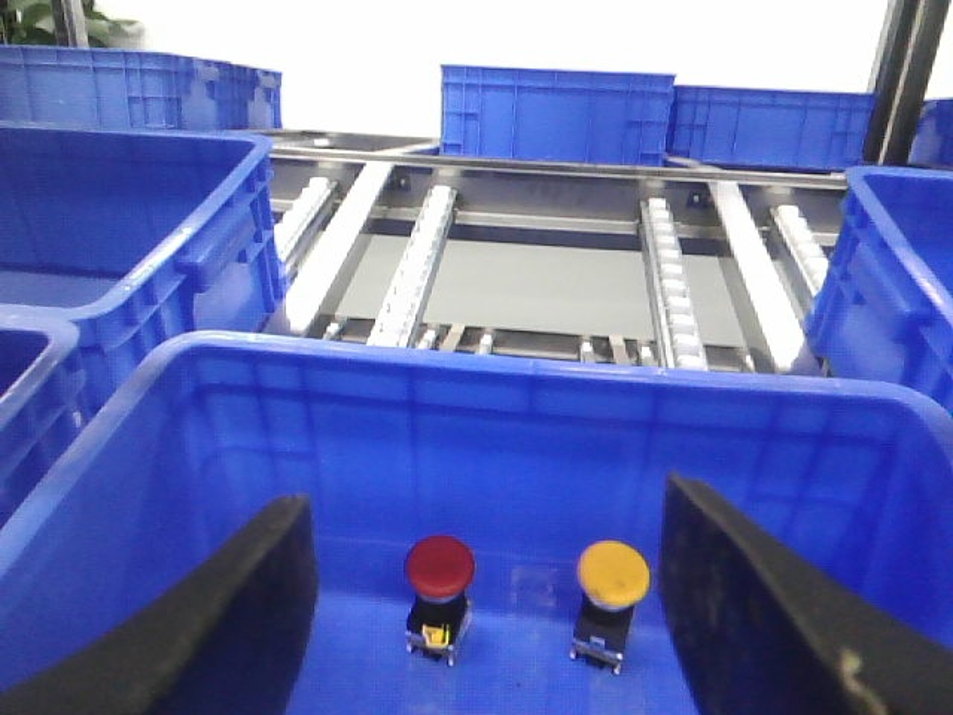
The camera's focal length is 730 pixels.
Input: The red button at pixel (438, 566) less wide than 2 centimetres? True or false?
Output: false
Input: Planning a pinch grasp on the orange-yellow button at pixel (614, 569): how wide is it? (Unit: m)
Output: 0.04 metres
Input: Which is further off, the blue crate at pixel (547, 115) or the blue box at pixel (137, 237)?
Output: the blue crate
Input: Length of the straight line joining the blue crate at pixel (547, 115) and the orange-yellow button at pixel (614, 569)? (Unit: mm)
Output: 1117 millimetres
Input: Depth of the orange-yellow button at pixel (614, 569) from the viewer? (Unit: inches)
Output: 16 inches
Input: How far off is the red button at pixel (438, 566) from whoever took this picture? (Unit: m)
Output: 0.40 metres
